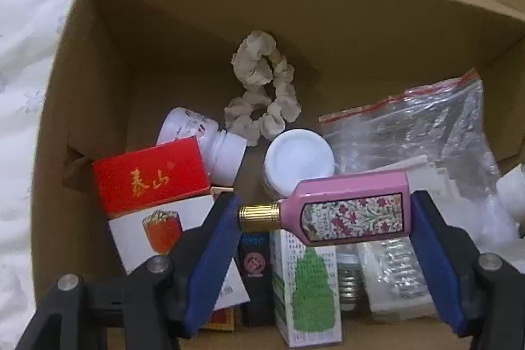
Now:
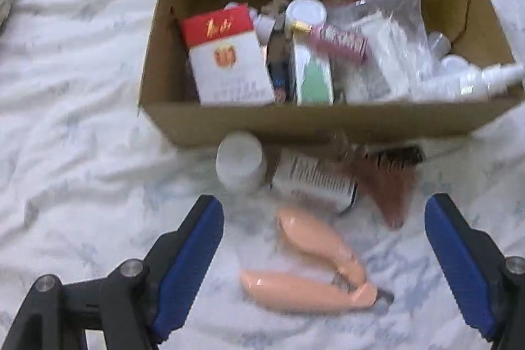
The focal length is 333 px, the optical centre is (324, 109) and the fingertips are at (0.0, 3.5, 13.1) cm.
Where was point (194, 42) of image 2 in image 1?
[112, 207]
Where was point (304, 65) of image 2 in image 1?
[295, 264]
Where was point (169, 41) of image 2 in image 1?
[77, 191]
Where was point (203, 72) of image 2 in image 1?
[134, 260]
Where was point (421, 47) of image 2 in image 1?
[482, 206]
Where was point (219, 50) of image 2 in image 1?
[153, 222]
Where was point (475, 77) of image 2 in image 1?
out of view
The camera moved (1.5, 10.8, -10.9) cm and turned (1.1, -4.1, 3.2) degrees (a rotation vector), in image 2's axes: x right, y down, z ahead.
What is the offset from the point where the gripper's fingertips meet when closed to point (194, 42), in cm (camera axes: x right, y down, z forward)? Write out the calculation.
Same point in image 1: (112, 207)
Lens distortion: too large to triangulate
Depth by eye ≈ 24.6 cm
Right of the camera ≈ -10.4 cm
Down from the camera ≈ -5.3 cm
Offset = (right, down, depth) − fingertips = (-10.4, -5.3, 24.6) − (0.0, 3.5, 13.1) = (-10.4, -8.8, 11.5) cm
Between the fingers? no
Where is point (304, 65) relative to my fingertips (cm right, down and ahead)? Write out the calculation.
Same point in image 1: (295, 264)
Lens distortion: significant, but it mostly cancels in the depth
With the camera's turn undone = (295, 264) rotated by (-1.1, 4.1, -3.2) degrees = (328, 272)
Parallax in y = 272 − 65 = 207 px
Pixels from centre = 272 − 109 = 163 px
Depth = (focal length × move down − pixels from centre × move ahead) ÷ parallax = (333 × 10.8 − 163 × (-10.9)) ÷ 207 = (3596.4 − (-1776.7)) ÷ 207 = 5373.1 ÷ 207 = 26.0 cm
Right of the camera = (x − centre x) × depth ÷ focal length = (304 − 324) × 26.0 ÷ 333 = -1.6 cm
Down from the camera = (y − centre y) × depth ÷ focal length = (65 − 109) × 26.0 ÷ 333 = -3.4 cm
Offset = (right, down, depth) − fingertips = (-1.6, -3.4, 26.0) − (0.0, 3.5, 13.1) = (-1.6, -6.9, 12.9) cm
Between the fingers? no
